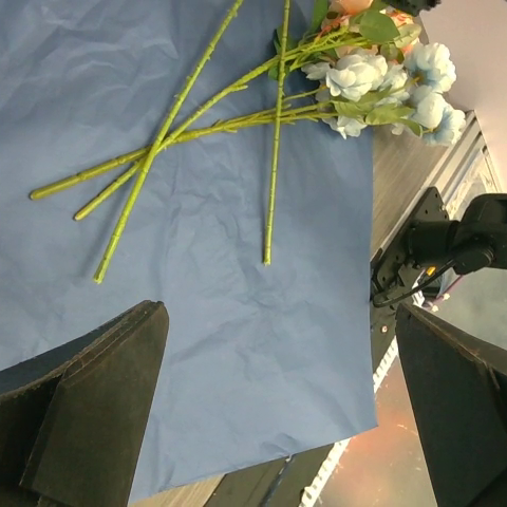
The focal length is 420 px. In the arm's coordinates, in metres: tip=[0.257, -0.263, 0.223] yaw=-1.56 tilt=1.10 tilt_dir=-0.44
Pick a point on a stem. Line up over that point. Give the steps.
Stem: pixel (146, 164)
Going straight down, the gripper lands at: (99, 291)
Offset right in the picture ≈ 0.029 m
Offset up in the picture ≈ 0.098 m
Picture right, in the arm's axes = (cos(yaw), sin(yaw)) = (cos(-1.56), sin(-1.56)) = (0.011, -1.000)
Picture up, in the arm's axes = (-sin(yaw), cos(yaw)) = (1.000, 0.011)
Move = offset right · picture right + offset up · picture up = 0.029 · (0.011, -1.000) + 0.098 · (1.000, 0.011) = (0.098, -0.028) m
Goal = tip + move = (0.257, -0.263) + (0.098, -0.028) = (0.355, -0.291) m
Length of the move = √(0.098² + (-0.028)²) = 0.102 m
Lined up already (within 0.02 m)? 0.102 ≥ 0.02, so no
